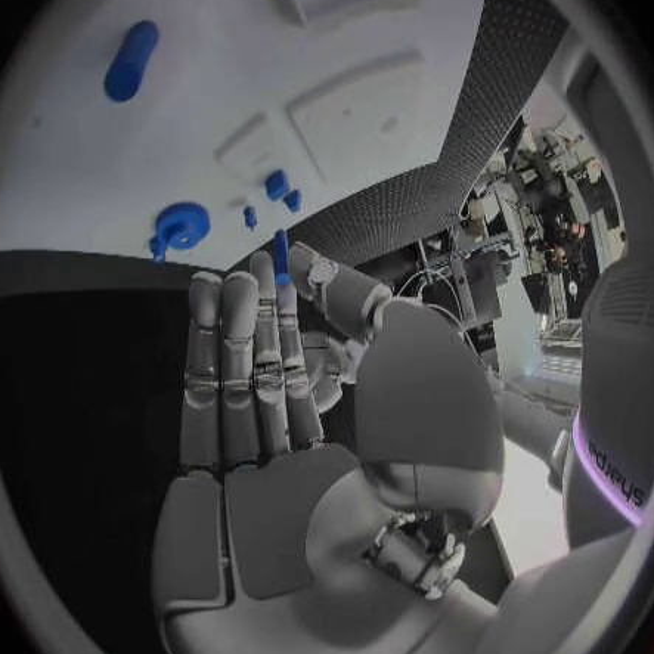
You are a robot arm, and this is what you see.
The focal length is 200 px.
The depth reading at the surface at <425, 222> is 47.6 centimeters.
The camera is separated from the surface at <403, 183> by 27.8 centimeters.
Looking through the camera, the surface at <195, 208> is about 16.6 centimeters away.
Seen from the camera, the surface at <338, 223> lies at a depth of 35.3 centimeters.
